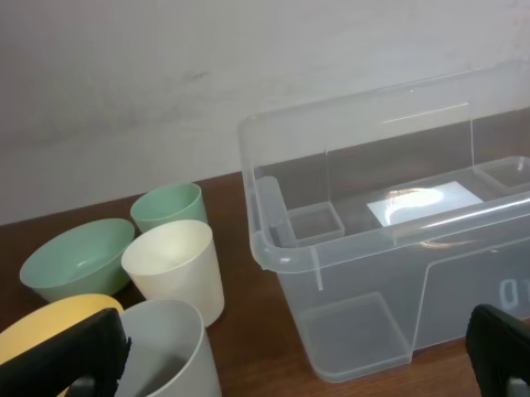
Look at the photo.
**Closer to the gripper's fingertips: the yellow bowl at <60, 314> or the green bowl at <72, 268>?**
yellow bowl

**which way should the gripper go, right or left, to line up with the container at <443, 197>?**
right

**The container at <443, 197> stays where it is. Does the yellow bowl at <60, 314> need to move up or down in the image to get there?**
up

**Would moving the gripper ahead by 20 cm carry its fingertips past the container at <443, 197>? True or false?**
false

